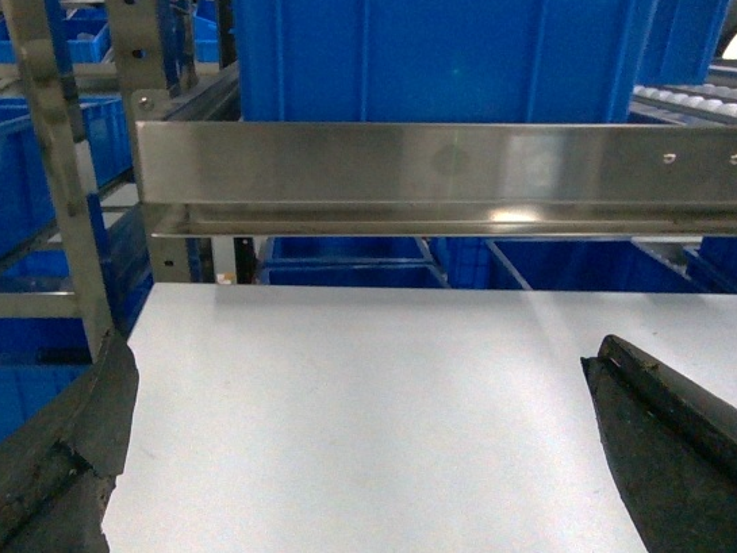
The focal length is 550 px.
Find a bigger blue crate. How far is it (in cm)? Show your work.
Location: (472, 18)
Edge pixels: (234, 16), (650, 18)
Apparent span = √((650 − 234)² + (18 − 16)²) = 416 px
Actual span ≈ 33.1 cm
Distance = focal length × actual span ÷ apparent span = 550 × 33.1 ÷ 416 = 43.8 cm
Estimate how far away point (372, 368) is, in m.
0.469
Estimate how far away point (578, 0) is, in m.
0.419
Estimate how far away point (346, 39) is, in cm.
43.2
